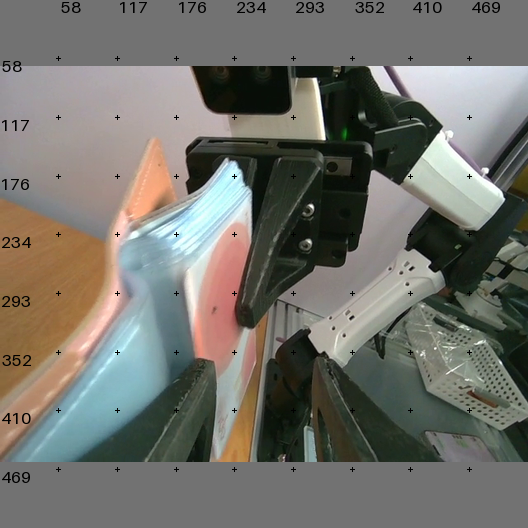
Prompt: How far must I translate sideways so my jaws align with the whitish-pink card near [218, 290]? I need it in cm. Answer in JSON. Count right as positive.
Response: {"right_cm": -1.4}

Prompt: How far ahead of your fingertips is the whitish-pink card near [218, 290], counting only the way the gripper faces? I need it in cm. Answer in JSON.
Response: {"result_cm": 1.3}

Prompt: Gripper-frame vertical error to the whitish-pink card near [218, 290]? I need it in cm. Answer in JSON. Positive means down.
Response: {"down_cm": -2.2}

